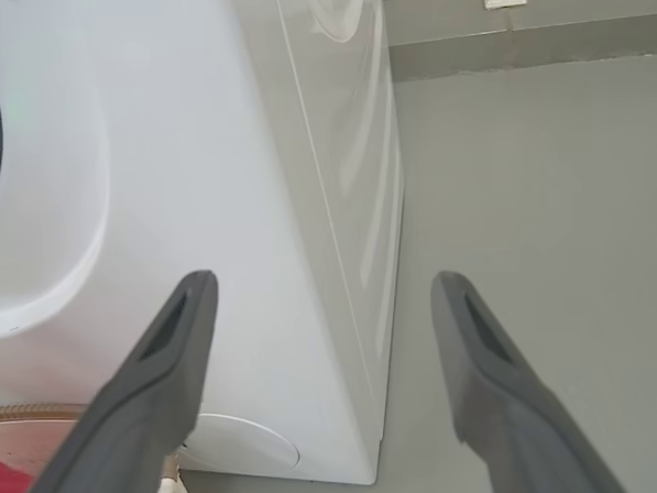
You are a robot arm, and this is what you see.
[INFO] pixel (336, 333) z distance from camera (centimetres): 31.4
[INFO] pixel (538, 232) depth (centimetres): 63.0
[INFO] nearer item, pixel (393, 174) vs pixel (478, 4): pixel (393, 174)
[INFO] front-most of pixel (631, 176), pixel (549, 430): pixel (549, 430)
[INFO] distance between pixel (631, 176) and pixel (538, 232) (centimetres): 15.3
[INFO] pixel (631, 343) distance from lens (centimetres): 50.7
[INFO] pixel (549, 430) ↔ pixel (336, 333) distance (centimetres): 24.5
